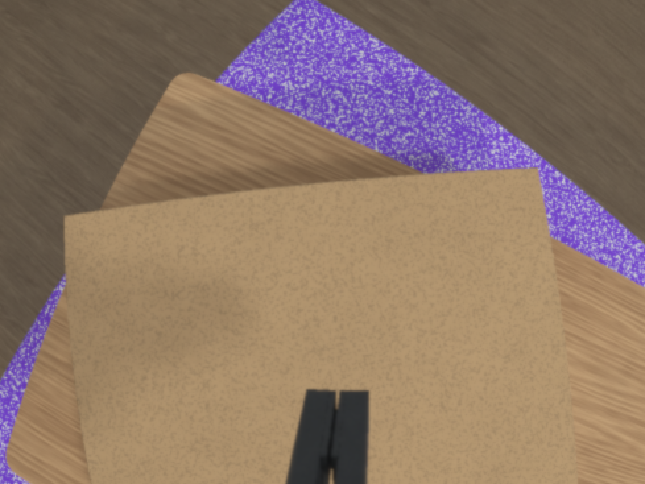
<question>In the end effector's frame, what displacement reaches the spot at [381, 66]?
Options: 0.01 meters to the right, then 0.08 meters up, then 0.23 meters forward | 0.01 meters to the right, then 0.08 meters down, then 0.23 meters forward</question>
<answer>0.01 meters to the right, then 0.08 meters up, then 0.23 meters forward</answer>
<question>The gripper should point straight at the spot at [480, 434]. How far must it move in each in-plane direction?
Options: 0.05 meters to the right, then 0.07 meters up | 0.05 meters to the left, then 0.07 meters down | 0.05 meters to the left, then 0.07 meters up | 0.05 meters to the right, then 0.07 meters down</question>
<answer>0.05 meters to the right, then 0.07 meters down</answer>
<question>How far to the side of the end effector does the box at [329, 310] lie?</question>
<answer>0.01 meters to the left.</answer>
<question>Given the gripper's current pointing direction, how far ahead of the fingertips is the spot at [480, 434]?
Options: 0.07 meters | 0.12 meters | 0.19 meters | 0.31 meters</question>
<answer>0.07 meters</answer>
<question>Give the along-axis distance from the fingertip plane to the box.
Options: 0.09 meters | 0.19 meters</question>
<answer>0.09 meters</answer>
